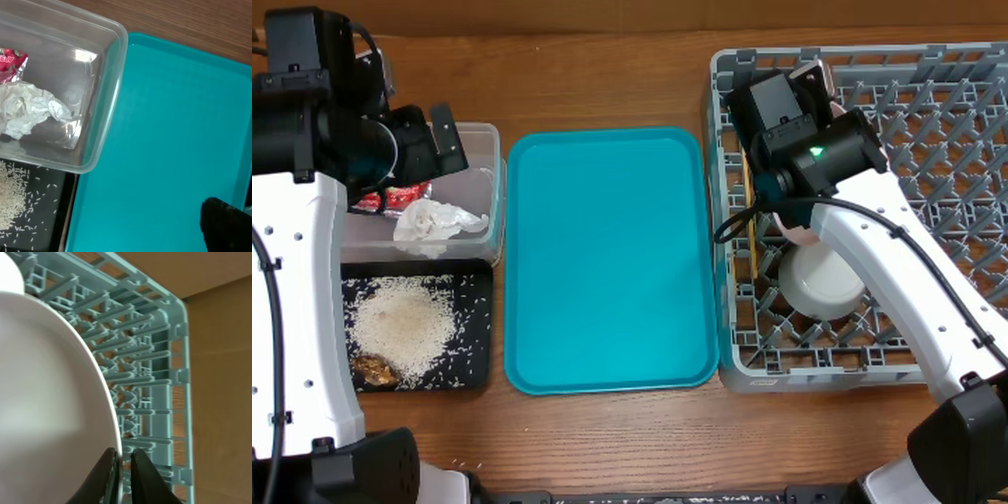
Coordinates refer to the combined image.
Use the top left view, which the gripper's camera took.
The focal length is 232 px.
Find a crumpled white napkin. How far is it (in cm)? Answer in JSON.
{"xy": [23, 110], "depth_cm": 32.8}
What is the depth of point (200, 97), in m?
0.406
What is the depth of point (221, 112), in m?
0.414
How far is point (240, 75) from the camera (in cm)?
41.8
